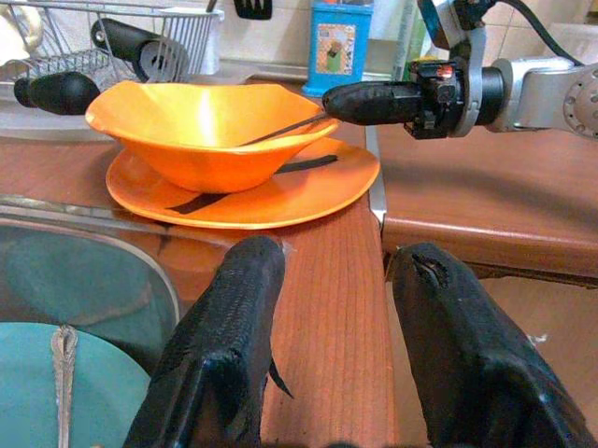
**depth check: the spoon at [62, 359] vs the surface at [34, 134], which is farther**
It's the surface at [34, 134].

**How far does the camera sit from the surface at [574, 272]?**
Its depth is about 31.7 centimetres.

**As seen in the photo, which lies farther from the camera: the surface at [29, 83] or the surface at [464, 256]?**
My answer is the surface at [29, 83].

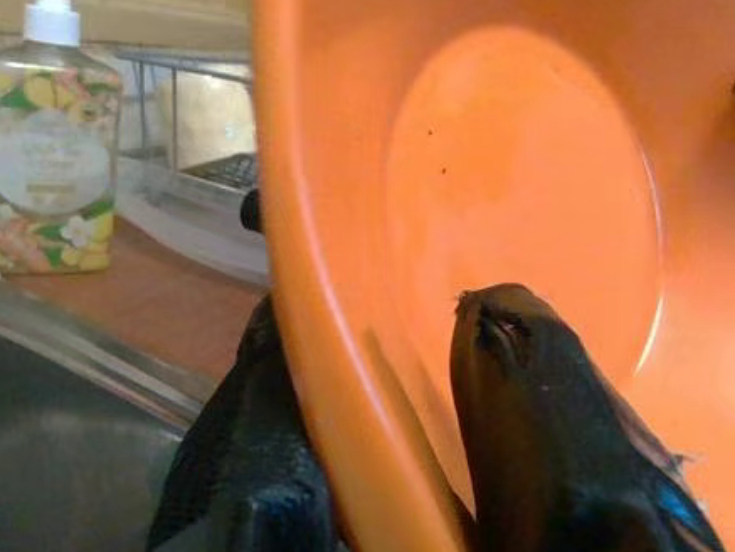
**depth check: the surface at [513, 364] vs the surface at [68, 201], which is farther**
It's the surface at [68, 201].

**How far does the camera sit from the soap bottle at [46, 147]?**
Its depth is about 36.3 centimetres.

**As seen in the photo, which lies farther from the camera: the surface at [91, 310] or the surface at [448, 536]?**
My answer is the surface at [91, 310].

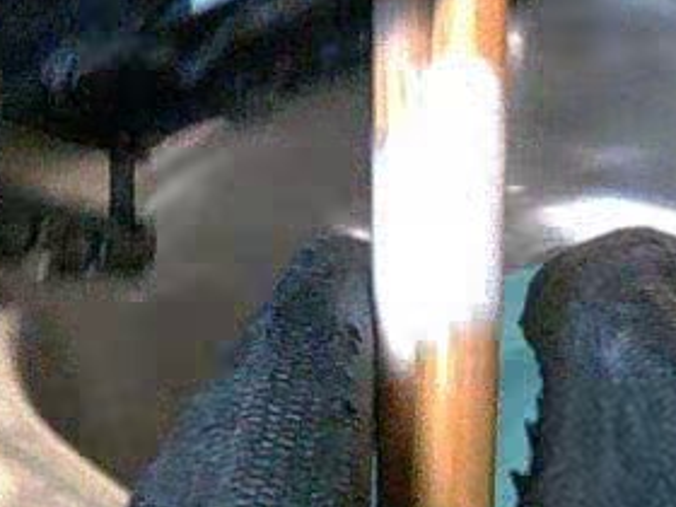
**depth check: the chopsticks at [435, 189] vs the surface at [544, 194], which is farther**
It's the surface at [544, 194].

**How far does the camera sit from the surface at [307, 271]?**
Its depth is about 9.0 centimetres.

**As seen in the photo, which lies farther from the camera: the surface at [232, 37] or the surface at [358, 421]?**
My answer is the surface at [232, 37].

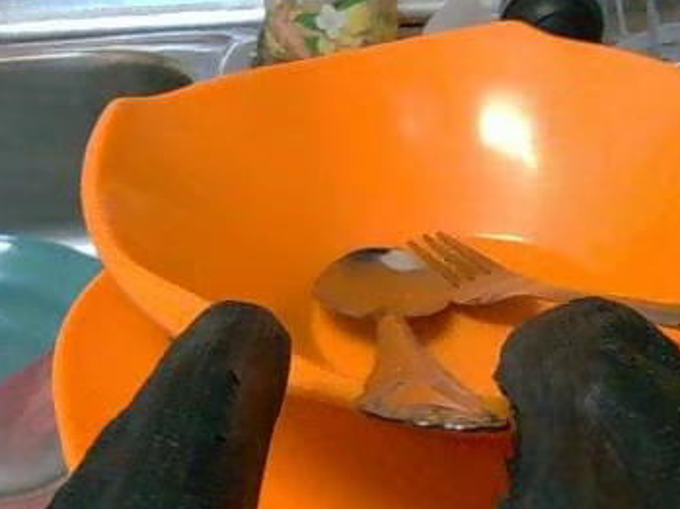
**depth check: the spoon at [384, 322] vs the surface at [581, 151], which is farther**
It's the surface at [581, 151].

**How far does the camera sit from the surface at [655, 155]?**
Its depth is about 24.0 centimetres.

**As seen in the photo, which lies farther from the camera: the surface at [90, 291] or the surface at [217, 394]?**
My answer is the surface at [90, 291].

